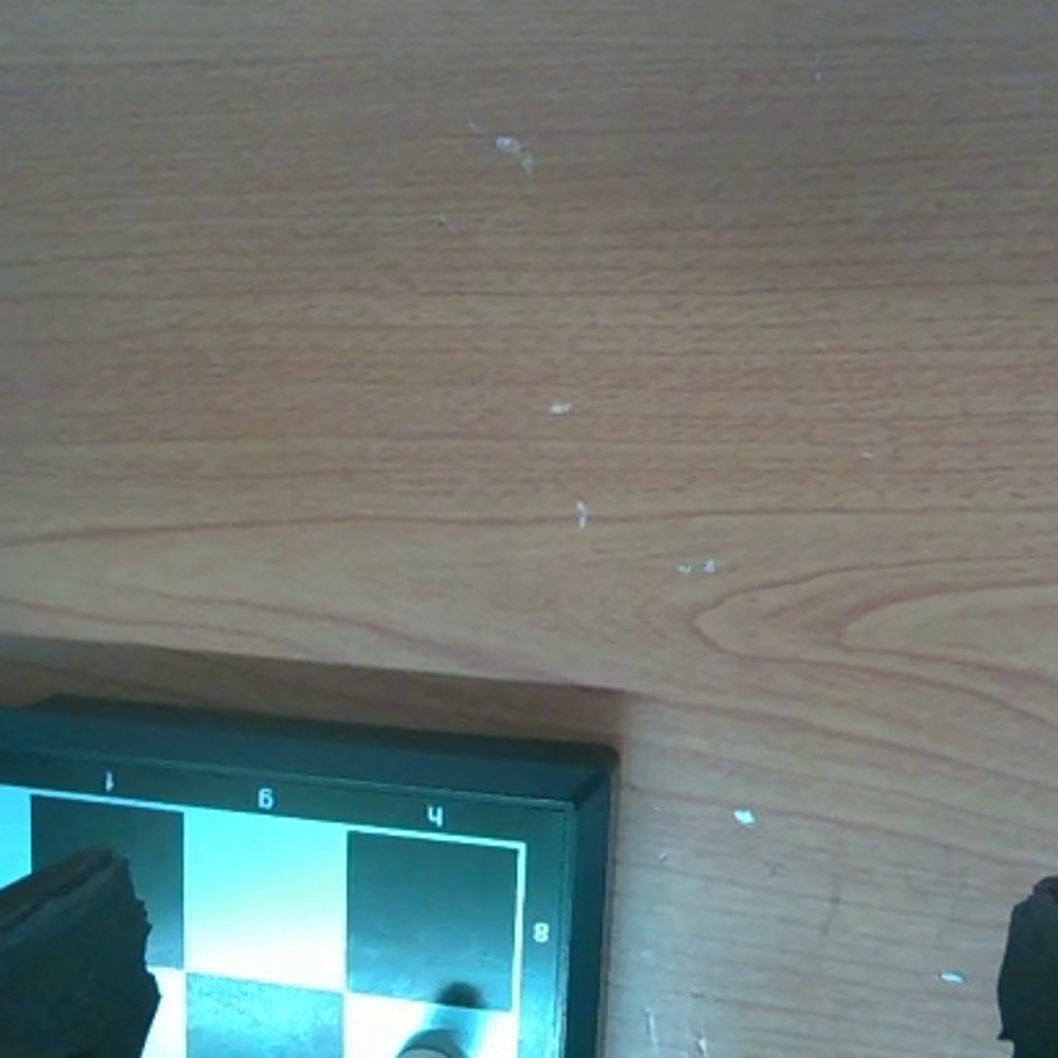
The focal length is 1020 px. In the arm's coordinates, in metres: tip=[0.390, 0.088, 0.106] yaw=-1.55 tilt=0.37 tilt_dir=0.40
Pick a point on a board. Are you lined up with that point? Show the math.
Board: at (353, 888)
Where the gripper would land: (656, 692)
Gap right in the picture ≈ -0.053 m
Gap up in the picture ≈ -0.035 m
Picture right, in the arm's axes = (cos(yaw), sin(yaw)) = (cos(-1.55), sin(-1.55)) = (0.021, -1.000)
Picture up, in the arm's axes = (-sin(yaw), cos(yaw)) = (1.000, 0.021)
Move = gap right × picture right + gap up × picture up = -0.053 × (0.021, -1.000) + (-0.035) × (1.000, 0.021) = (-0.036, 0.052) m
Target = tip + move = (0.390, 0.088) + (-0.036, 0.052) = (0.354, 0.140) m
Length of the move = √((-0.036)² + 0.052²) = 0.063 m
Lined up (within 0.02 m)? 0.063 ≥ 0.02, so no
